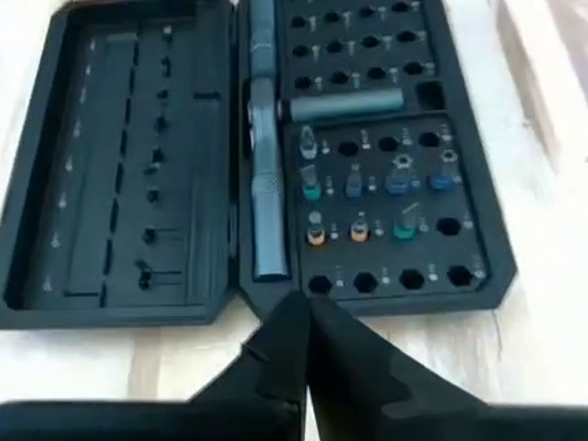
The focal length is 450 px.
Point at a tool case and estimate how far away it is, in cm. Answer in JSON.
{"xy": [140, 228], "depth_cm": 17.8}
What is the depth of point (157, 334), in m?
0.169
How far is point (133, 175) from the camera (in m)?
0.188
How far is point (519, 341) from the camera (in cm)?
15.3
